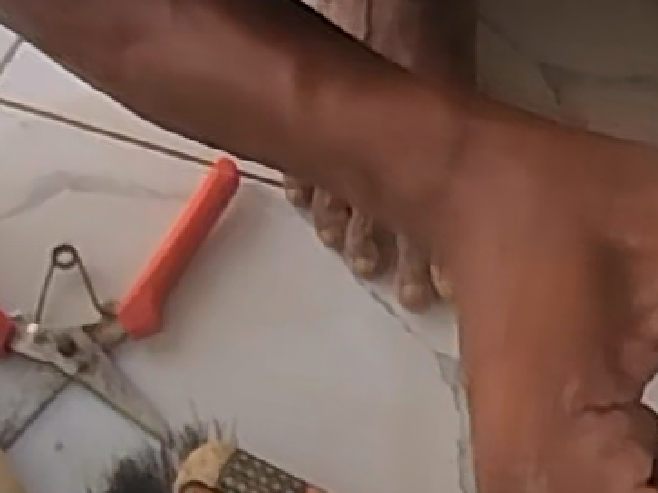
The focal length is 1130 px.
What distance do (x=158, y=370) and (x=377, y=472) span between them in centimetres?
10.7

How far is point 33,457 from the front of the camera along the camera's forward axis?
1.592 feet

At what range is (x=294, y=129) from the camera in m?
0.304

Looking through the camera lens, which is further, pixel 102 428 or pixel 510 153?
pixel 102 428

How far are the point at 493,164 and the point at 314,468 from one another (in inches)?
10.28

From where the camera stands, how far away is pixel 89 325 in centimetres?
51.1

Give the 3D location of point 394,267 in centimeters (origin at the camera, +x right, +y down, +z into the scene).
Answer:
(3.0, 1.0, 51.8)

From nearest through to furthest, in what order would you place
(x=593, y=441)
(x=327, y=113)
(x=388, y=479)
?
(x=593, y=441) < (x=327, y=113) < (x=388, y=479)

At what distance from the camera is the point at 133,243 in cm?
52.5

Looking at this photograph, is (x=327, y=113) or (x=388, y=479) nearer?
(x=327, y=113)

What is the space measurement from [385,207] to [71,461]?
0.252 m

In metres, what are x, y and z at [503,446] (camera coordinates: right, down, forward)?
(0.036, 0.042, 0.232)

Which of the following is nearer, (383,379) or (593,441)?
(593,441)

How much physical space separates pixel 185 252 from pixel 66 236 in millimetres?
59

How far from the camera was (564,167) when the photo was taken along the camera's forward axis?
0.800 feet

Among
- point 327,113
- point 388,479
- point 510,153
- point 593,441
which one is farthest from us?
point 388,479

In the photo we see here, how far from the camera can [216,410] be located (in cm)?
49.6

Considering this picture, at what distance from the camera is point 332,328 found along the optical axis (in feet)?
1.697

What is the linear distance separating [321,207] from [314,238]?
0.051 ft

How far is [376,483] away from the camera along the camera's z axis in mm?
484

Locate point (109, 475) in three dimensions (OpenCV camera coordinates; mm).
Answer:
(-92, 96, 475)

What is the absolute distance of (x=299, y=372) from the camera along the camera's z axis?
0.508m

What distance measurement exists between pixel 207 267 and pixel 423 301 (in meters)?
0.102
